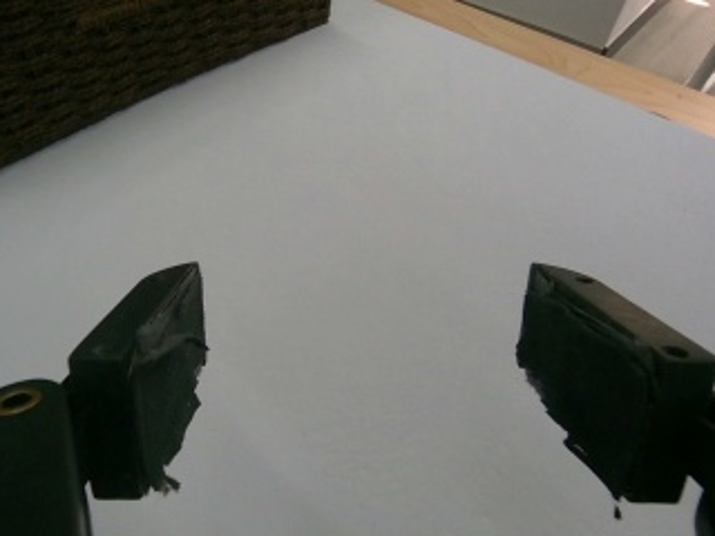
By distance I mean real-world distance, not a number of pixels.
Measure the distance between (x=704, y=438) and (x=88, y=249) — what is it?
0.937 ft

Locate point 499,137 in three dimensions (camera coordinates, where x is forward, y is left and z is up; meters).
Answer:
(0.357, -0.101, 0.094)

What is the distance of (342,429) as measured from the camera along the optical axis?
0.219 m

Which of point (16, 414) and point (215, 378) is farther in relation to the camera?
point (215, 378)

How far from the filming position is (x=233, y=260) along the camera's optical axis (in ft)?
0.892

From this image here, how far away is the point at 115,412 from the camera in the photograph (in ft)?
0.216

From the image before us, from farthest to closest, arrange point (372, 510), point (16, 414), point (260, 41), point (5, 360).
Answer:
1. point (260, 41)
2. point (5, 360)
3. point (372, 510)
4. point (16, 414)

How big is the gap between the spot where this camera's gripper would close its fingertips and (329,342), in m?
0.136

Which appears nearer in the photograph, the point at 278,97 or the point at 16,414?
the point at 16,414

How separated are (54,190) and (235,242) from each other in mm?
127

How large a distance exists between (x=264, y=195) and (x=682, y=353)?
262 mm

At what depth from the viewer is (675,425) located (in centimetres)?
7.2

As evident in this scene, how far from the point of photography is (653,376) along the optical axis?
2.81 inches

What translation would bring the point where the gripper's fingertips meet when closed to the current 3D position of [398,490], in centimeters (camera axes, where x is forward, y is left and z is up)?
(9.3, -1.7, -8.7)

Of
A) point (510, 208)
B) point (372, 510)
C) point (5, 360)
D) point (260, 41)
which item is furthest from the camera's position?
point (260, 41)

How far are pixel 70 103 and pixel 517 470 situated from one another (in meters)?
0.341

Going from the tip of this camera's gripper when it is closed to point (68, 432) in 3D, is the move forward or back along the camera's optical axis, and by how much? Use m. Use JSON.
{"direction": "back", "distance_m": 0.055}

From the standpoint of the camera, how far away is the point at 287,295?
260 mm

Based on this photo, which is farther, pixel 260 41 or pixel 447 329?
pixel 260 41

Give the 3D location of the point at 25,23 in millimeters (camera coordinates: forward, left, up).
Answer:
(265, 192, 142)

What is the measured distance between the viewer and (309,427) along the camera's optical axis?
0.714ft

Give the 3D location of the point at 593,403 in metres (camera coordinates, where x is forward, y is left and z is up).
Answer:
(0.082, -0.038, -0.022)

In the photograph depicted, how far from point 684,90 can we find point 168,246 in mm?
449

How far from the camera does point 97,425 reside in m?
0.066

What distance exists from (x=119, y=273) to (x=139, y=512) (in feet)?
0.416

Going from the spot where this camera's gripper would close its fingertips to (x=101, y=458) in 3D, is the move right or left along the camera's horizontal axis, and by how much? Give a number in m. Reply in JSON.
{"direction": "left", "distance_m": 0.037}

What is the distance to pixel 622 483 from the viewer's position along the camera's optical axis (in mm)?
77
